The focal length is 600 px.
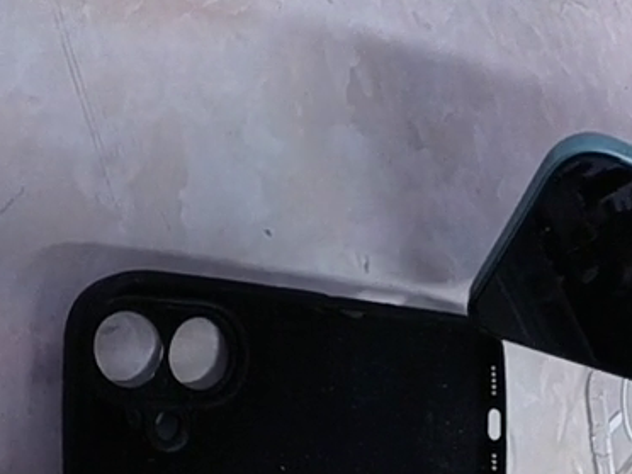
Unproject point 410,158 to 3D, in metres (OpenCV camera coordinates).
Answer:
(0.032, -0.027, 0.204)

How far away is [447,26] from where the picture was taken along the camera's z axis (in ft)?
0.779

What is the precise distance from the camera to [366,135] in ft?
0.624

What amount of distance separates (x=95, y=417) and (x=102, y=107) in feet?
0.222

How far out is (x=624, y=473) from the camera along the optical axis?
0.973ft

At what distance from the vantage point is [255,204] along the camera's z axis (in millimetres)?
156

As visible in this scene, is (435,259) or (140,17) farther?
(435,259)

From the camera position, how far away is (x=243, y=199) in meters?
0.154

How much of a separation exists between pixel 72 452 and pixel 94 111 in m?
0.074

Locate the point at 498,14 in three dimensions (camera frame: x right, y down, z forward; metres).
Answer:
(0.087, -0.111, 0.272)

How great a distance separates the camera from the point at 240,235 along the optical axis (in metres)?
0.152

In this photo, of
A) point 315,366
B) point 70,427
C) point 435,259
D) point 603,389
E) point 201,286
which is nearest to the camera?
point 70,427

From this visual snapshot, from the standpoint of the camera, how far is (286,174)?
0.544ft

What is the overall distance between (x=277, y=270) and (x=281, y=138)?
3.7 cm

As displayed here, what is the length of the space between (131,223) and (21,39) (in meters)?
0.049

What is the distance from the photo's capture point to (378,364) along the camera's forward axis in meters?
0.171

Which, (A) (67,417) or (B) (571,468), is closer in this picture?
(A) (67,417)

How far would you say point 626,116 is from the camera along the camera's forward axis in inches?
15.40

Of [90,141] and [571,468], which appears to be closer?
[90,141]

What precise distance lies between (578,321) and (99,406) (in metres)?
0.127

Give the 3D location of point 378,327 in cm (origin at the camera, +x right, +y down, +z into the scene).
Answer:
(1.8, 2.6, 17.3)

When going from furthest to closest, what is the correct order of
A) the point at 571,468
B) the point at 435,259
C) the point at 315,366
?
the point at 571,468, the point at 435,259, the point at 315,366

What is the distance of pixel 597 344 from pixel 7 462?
0.156m
